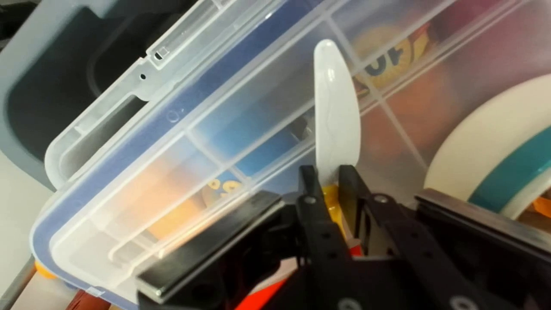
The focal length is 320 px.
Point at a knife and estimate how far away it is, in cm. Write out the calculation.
Pixel: (336, 116)
Endpoints: (315, 138), (360, 138)
Span in pixels = 360 - 315 = 45 px
Actual span ≈ 2.3 cm
Depth = focal length · actual span / span in pixels = 320 · 2.3 / 45 = 16.4 cm
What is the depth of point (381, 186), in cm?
18.9
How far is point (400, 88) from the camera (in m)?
0.160
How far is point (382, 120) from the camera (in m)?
0.167
